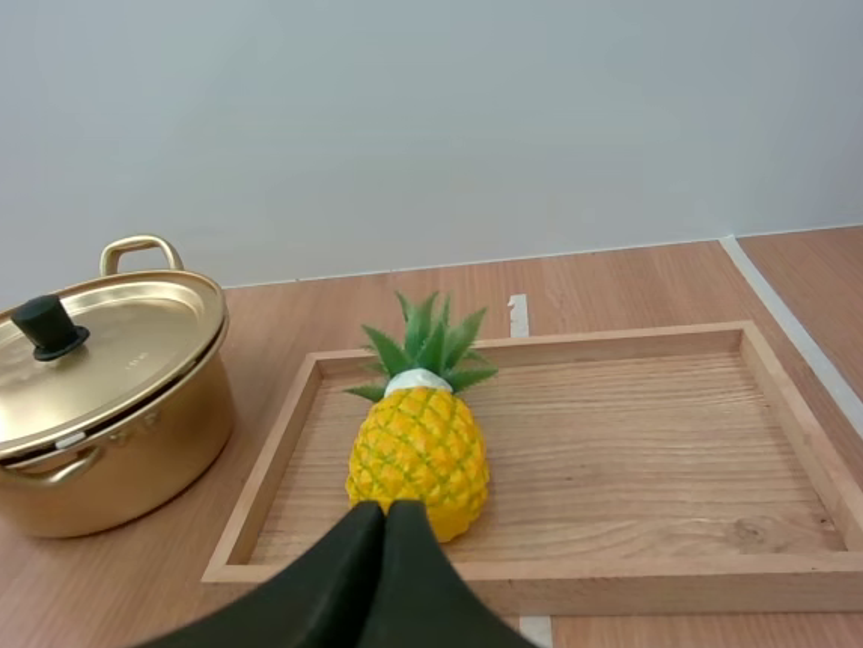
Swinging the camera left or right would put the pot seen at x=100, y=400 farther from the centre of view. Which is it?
right

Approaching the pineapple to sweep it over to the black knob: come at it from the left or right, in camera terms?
right

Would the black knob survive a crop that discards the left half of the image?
no

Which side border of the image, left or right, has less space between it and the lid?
left

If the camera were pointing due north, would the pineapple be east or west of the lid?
east

